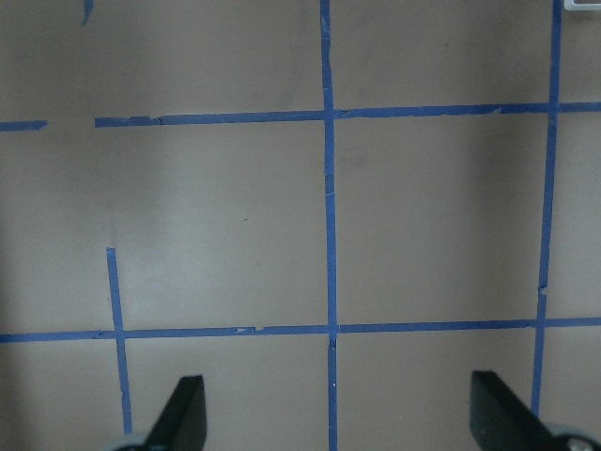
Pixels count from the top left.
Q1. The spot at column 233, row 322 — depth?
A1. roughly 503 mm

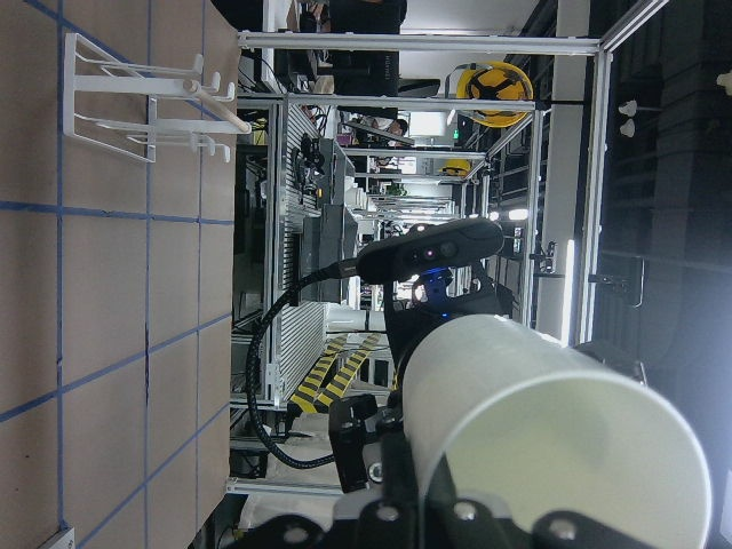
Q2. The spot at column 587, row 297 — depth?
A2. roughly 1369 mm

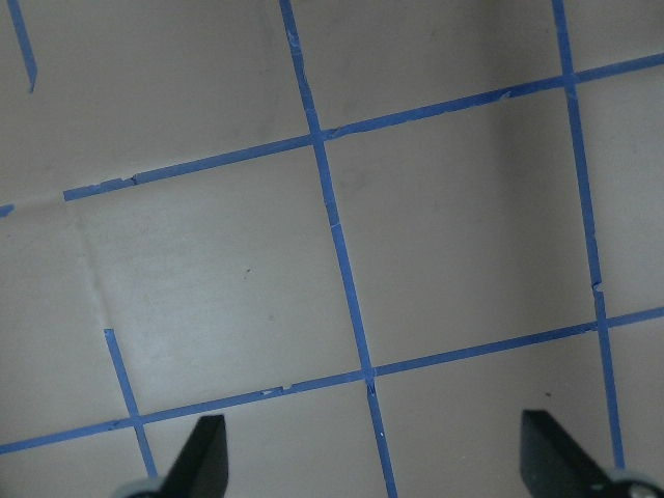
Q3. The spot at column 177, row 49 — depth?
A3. roughly 440 mm

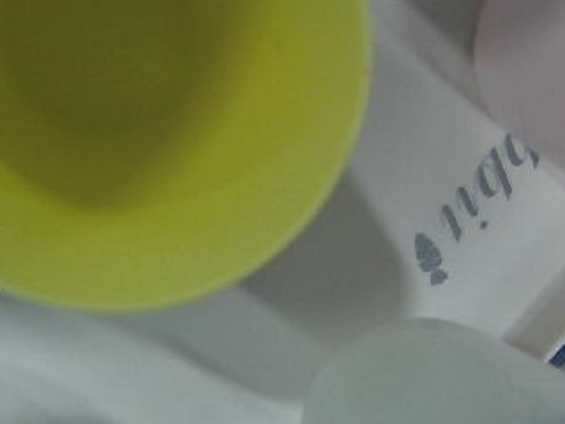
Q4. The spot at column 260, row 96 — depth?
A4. roughly 163 mm

